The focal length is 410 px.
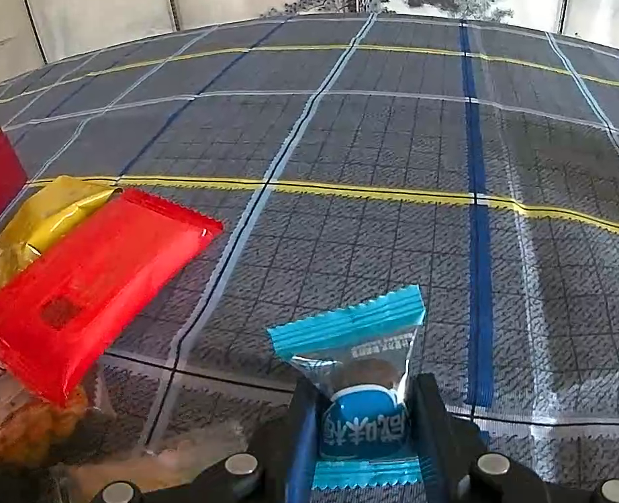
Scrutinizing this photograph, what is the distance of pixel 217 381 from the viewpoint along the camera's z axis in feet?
0.45

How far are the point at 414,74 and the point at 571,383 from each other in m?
0.26

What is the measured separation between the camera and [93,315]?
0.13 m

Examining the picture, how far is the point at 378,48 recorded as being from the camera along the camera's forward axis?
346 millimetres

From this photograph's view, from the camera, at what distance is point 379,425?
99mm

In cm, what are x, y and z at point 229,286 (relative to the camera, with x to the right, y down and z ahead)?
(-3.3, 1.4, 16.6)

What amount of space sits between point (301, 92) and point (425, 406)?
0.816ft

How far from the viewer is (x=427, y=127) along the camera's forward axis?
0.764 feet

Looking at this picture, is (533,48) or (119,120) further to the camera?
(533,48)

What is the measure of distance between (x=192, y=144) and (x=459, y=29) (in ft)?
1.04

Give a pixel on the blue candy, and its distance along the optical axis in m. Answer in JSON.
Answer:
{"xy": [362, 403], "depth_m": 0.099}

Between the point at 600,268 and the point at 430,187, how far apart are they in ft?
0.29

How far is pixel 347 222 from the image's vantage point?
0.598 ft

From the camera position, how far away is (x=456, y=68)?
29.9cm

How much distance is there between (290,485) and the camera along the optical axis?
72mm

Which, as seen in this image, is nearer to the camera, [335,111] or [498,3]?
[335,111]

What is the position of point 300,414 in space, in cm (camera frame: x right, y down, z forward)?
(-0.3, 3.9, 9.5)

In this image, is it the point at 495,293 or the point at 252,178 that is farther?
the point at 252,178
